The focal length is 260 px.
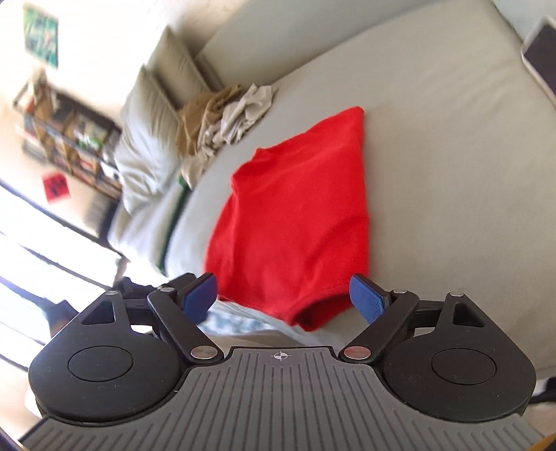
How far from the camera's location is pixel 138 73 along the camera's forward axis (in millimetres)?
782

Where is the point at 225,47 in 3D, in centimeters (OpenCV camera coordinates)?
(-19.9, -57.8, 70.9)

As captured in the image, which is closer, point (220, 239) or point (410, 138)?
point (410, 138)

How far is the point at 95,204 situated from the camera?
99.79 inches

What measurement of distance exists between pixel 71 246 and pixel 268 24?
3329mm

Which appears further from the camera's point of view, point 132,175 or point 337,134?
point 132,175

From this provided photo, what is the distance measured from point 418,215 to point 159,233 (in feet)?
2.548

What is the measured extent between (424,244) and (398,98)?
8.44 inches

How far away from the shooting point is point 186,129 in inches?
31.42

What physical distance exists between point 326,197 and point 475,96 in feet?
0.698

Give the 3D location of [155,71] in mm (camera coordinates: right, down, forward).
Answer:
(-507, -584, 805)

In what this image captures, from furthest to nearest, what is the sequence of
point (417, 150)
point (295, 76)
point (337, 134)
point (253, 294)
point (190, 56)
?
1. point (190, 56)
2. point (295, 76)
3. point (337, 134)
4. point (253, 294)
5. point (417, 150)

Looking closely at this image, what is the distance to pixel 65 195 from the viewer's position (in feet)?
7.457

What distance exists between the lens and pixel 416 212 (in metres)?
0.202

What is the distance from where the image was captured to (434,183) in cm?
20.2

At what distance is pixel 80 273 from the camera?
2494 millimetres

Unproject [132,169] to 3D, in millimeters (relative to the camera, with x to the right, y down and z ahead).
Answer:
(-797, -269, 1179)

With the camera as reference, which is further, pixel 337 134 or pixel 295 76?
pixel 295 76

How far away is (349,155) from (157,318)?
251mm

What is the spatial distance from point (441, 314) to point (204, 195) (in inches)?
22.95

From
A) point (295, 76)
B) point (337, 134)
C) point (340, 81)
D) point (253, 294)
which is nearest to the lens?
point (253, 294)

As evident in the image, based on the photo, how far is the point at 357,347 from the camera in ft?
0.201

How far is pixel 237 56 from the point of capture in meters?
0.713
